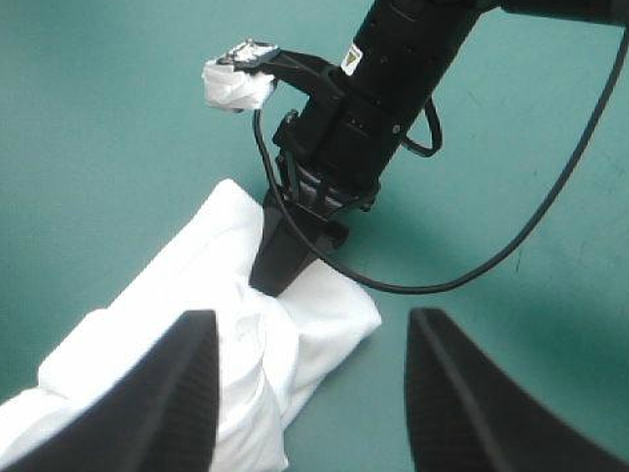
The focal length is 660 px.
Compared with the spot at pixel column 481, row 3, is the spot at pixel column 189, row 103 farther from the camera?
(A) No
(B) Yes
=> B
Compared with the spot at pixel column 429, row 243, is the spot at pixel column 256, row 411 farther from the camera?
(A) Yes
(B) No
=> B
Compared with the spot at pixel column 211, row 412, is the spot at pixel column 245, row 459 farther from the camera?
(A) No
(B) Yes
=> B
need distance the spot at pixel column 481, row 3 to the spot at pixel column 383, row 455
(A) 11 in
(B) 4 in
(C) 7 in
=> A
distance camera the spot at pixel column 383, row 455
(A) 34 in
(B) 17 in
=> B
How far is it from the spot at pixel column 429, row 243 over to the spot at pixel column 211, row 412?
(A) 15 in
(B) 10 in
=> A
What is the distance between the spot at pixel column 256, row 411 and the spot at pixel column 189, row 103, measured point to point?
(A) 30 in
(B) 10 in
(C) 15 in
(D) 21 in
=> B
